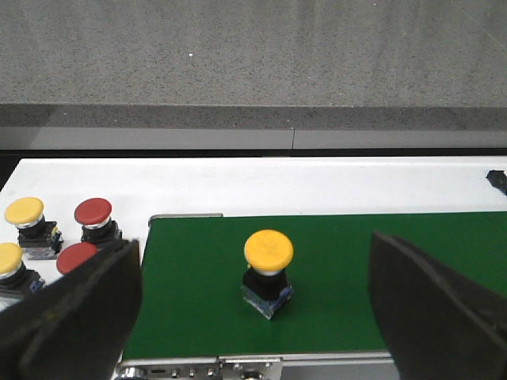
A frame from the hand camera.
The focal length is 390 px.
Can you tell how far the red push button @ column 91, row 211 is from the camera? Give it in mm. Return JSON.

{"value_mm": 418}

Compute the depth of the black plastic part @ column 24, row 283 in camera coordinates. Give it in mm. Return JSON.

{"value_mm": 393}

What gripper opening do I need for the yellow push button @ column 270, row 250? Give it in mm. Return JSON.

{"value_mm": 38}

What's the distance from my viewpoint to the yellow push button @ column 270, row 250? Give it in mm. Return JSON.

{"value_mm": 303}

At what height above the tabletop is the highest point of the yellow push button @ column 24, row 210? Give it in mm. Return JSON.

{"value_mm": 77}

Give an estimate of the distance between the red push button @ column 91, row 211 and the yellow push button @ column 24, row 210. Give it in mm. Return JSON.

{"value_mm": 70}

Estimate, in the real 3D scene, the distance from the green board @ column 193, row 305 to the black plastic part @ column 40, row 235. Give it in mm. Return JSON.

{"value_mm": 209}

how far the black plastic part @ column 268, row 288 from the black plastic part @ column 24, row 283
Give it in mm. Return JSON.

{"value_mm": 250}

